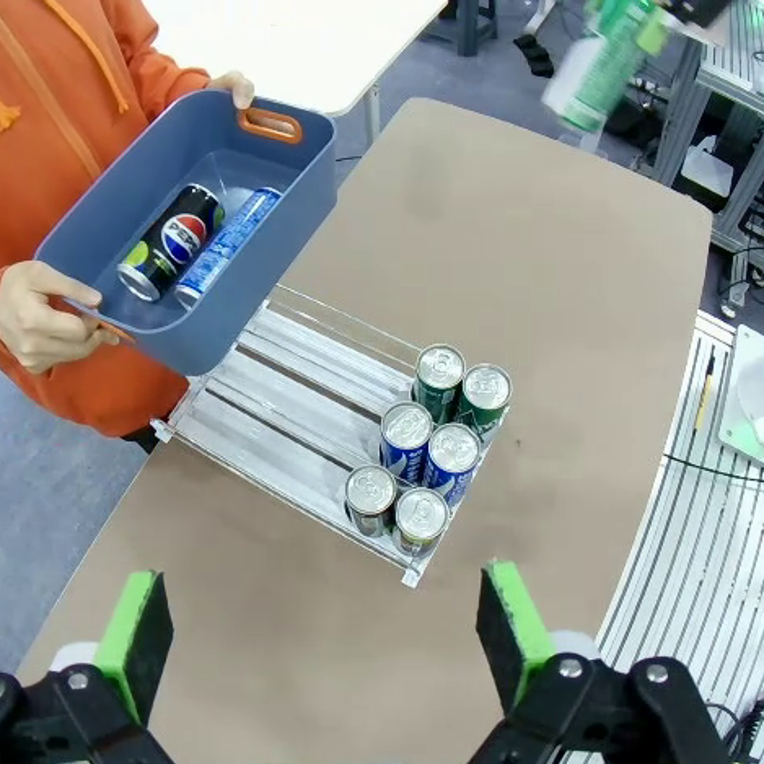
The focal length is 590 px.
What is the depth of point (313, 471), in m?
0.71
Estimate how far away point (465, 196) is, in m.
0.88
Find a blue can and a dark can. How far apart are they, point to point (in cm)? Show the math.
Blue can: at (455, 447), depth: about 56.2 cm
Dark can: at (176, 240), depth: about 52.4 cm
Difference in the image plane: about 33.1 cm
Depth difference = 56.2 - 52.4 = 3.8 cm
Total distance = sqrt(difference in the image plane^2 + depth difference^2) = sqrt(33.1^2 + 3.8^2) = 33.3 cm
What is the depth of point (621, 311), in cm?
76.9
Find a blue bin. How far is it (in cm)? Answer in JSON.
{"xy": [197, 142], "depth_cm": 59.3}
